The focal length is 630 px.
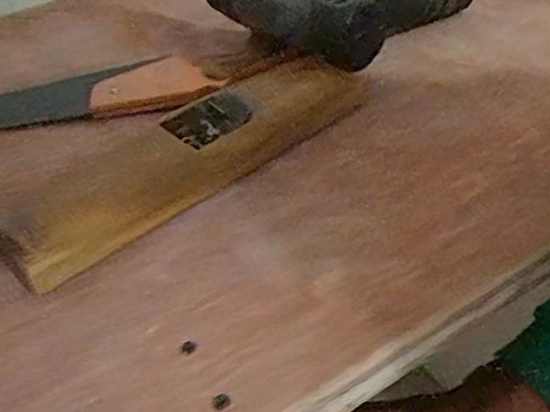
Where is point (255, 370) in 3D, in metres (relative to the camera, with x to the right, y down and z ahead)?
(-0.008, 0.071, 0.273)

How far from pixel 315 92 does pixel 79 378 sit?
224 millimetres

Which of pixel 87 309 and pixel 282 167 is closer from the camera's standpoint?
pixel 87 309

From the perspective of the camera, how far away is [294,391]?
26.5 cm

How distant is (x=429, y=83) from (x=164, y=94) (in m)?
0.185

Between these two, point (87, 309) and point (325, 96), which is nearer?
point (87, 309)

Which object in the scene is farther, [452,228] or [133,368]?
[452,228]

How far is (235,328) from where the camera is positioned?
290 millimetres

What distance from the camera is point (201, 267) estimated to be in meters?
0.323

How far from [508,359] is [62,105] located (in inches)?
13.00

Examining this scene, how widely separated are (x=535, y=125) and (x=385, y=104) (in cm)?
9.5

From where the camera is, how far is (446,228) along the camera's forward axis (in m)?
0.334

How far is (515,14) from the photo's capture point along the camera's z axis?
514mm

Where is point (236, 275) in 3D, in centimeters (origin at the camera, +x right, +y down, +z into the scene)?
(-2.0, 3.5, 31.5)

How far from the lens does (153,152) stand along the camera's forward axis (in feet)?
1.173

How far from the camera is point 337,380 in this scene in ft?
0.897

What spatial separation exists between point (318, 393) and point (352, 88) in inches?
8.64

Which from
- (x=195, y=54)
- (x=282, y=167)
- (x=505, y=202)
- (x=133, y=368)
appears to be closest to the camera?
(x=133, y=368)

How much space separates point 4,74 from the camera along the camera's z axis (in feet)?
1.662

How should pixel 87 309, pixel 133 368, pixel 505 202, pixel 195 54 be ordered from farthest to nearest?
pixel 195 54, pixel 505 202, pixel 87 309, pixel 133 368

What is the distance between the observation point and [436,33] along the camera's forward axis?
49.8 cm

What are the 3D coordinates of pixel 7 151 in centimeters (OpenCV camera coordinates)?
(-17.0, -3.4, 40.2)

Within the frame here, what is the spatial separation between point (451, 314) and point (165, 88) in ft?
0.813
